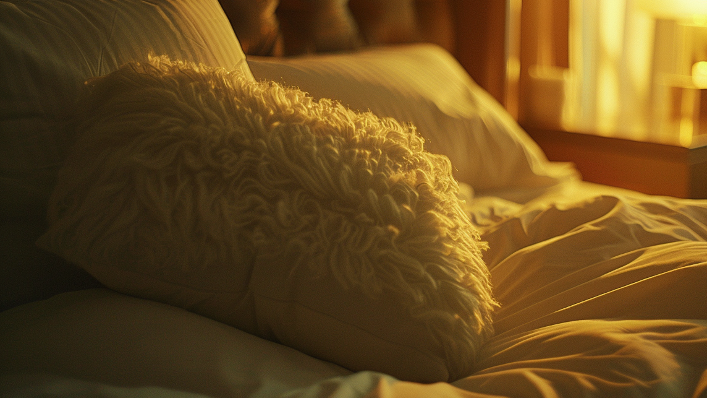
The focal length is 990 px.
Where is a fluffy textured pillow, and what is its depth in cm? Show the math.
Position in the image: (275, 218)
Edge pixels: (76, 138), (492, 304)
Size in the image = sqrt((492 - 76)^2 + (304 - 138)^2) = 448 px
Real size ≈ 50.4 cm
Distance from the camera = focal length * real size / size in the image = 990 * 50.4 / 448 = 111.4 cm
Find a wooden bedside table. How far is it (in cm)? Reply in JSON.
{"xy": [700, 160], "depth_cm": 188.0}
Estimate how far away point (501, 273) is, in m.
1.281
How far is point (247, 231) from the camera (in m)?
1.107
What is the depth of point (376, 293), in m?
1.090
